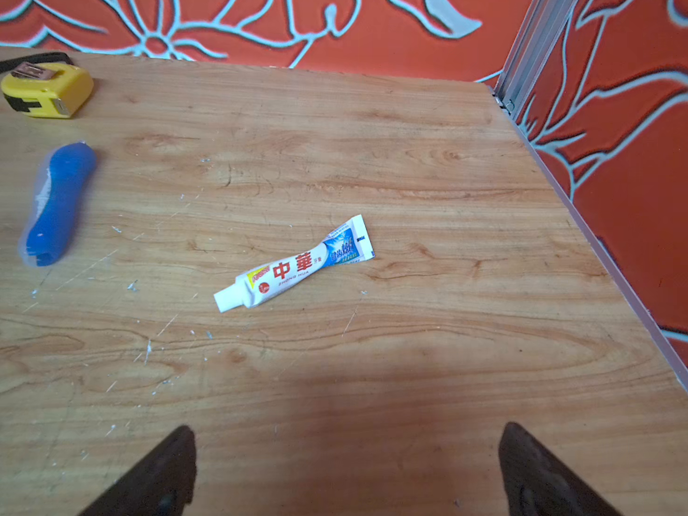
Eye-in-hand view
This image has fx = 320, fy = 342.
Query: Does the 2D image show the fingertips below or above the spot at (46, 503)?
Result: Above
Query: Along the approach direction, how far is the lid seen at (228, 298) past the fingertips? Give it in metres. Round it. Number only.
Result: 0.09
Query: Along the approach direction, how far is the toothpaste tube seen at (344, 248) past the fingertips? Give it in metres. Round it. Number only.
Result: 0.12
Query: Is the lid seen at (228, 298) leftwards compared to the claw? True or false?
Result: True
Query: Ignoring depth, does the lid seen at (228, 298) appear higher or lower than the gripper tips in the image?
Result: Higher
